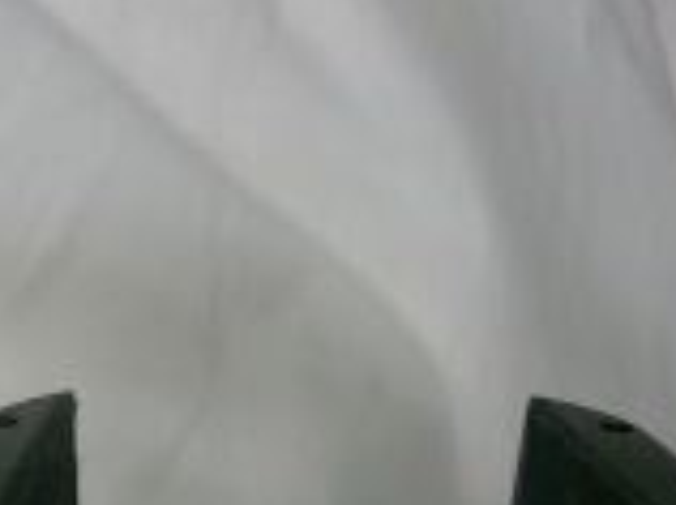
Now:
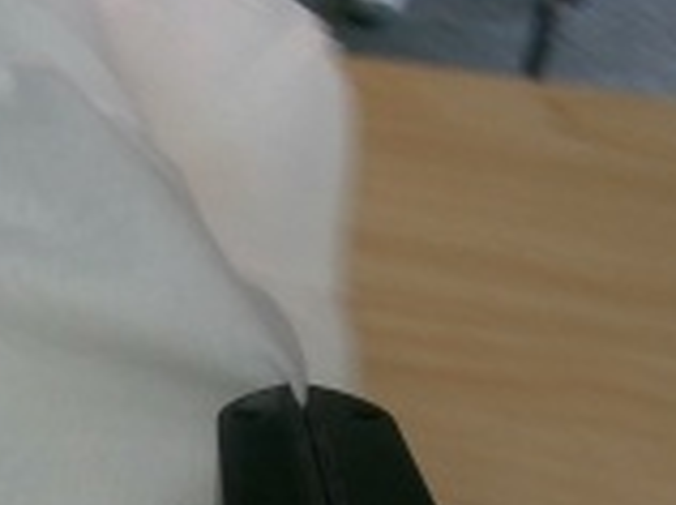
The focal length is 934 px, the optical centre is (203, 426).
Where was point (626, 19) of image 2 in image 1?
out of view
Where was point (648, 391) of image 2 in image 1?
out of view
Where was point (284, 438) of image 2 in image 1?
on the gripper
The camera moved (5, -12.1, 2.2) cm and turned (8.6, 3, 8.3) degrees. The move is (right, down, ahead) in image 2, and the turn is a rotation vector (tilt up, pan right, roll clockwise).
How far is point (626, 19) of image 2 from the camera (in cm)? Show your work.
In image 1: out of view, so can't triangulate
Estimated depth: about 138.0 cm
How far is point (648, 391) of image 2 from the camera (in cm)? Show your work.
In image 1: out of view, so can't triangulate
Estimated depth: about 23.7 cm
